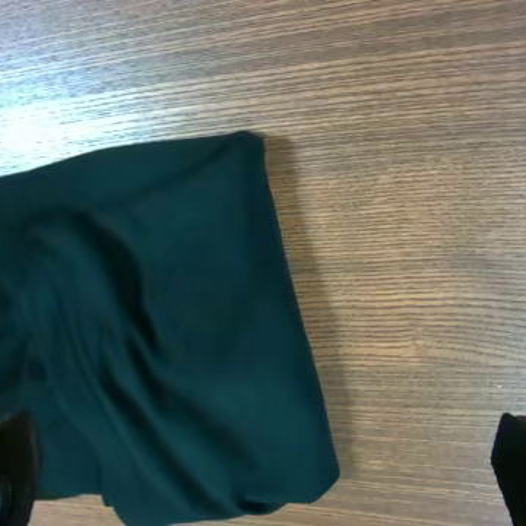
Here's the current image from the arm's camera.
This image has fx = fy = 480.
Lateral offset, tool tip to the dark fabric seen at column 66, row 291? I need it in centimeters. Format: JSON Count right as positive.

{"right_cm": -11.6}

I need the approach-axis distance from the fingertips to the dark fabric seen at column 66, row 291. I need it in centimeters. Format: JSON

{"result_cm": 15.6}

